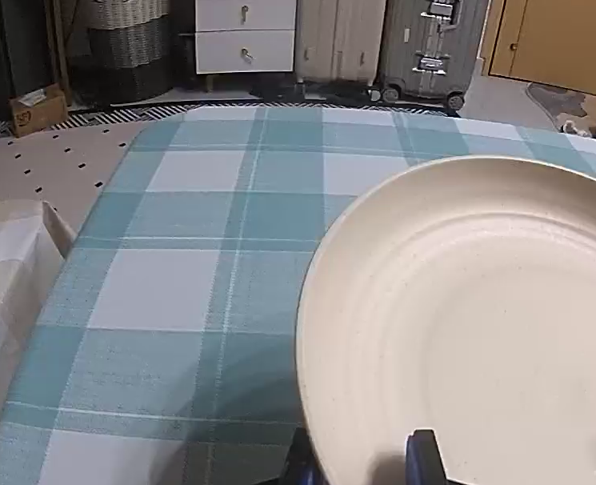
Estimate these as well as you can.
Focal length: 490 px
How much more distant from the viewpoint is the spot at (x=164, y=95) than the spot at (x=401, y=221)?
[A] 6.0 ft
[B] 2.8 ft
A
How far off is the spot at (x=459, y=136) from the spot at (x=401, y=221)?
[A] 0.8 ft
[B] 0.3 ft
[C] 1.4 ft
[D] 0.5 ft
C
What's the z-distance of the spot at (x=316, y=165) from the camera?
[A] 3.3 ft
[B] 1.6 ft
B
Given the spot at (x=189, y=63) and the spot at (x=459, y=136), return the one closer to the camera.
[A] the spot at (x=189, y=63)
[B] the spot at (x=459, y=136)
B
